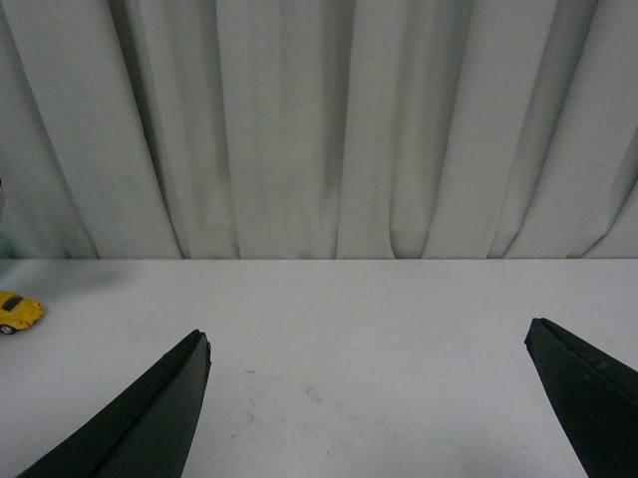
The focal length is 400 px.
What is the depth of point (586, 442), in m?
0.08
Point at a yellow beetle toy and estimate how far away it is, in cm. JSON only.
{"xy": [19, 310], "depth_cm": 46.7}
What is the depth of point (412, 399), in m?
0.39
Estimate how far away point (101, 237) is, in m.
0.59
